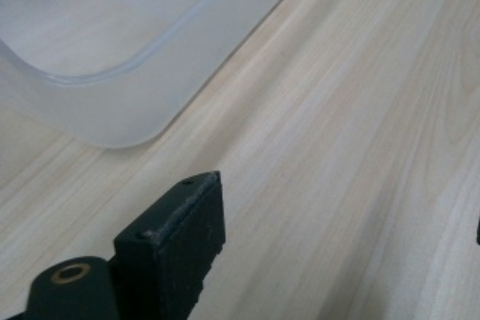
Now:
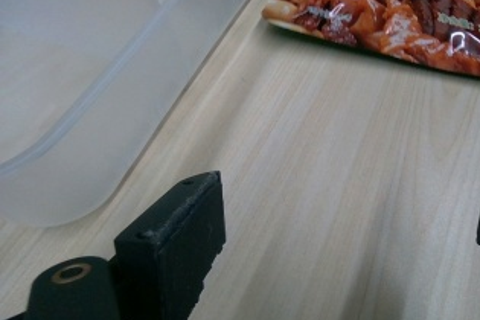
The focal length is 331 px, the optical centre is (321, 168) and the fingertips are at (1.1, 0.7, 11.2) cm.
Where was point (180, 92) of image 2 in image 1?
[228, 55]
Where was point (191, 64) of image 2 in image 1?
[237, 36]
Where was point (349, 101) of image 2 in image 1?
[375, 83]
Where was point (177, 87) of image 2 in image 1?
[225, 51]
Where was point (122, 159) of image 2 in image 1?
[175, 101]
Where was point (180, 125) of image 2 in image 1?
[224, 85]
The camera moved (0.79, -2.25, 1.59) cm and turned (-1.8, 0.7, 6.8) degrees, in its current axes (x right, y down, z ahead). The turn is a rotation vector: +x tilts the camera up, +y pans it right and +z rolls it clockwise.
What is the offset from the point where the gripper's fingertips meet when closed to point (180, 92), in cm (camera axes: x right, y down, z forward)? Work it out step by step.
In image 1: (228, 55)
Lens distortion: small
Without the rotation = (228, 55) rotated by (1.8, -0.7, -6.8) degrees = (209, 55)
Shift in y = 55 - 92 = -37 px
Pixels from centre = 55 - 168 = -113 px
Depth = (focal length * move down - pixels from centre * move ahead) / shift = (331 * (-2.25) - (-113) * 1.59) / (-37) = (-744.75 - (-179.67)) / (-37) = -565.08 / (-37) = 15.3 cm
Right of the camera = (x - centre x) * depth / focal length = (180 - 321) * 15.3 / 331 = -6.5 cm
Down from the camera = (y - centre y) * depth / focal length = (92 - 168) * 15.3 / 331 = -3.5 cm
From the fingertips = (right, down, depth) - fingertips = (-6.5, -3.5, 15.3) - (1.1, 0.7, 11.2) = (-7.6, -4.2, 4.1) cm
If I closed now, would that point be between the fingertips? no
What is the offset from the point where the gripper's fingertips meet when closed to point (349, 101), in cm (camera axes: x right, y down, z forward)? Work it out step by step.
In image 1: (375, 83)
Lens distortion: small
Without the rotation = (375, 83) rotated by (1.8, -0.7, -6.8) degrees = (360, 66)
Shift in y = 66 - 101 = -35 px
Pixels from centre = 66 - 168 = -102 px
Depth = (focal length * move down - pixels from centre * move ahead) / shift = (331 * (-2.25) - (-102) * 1.59) / (-35) = (-744.75 - (-162.18)) / (-35) = -582.57 / (-35) = 16.6 cm
Right of the camera = (x - centre x) * depth / focal length = (349 - 321) * 16.6 / 331 = 1.4 cm
Down from the camera = (y - centre y) * depth / focal length = (101 - 168) * 16.6 / 331 = -3.4 cm
From the fingertips = (right, down, depth) - fingertips = (1.4, -3.4, 16.6) - (1.1, 0.7, 11.2) = (0.3, -4.1, 5.4) cm
If I closed now, would that point be between the fingertips? no
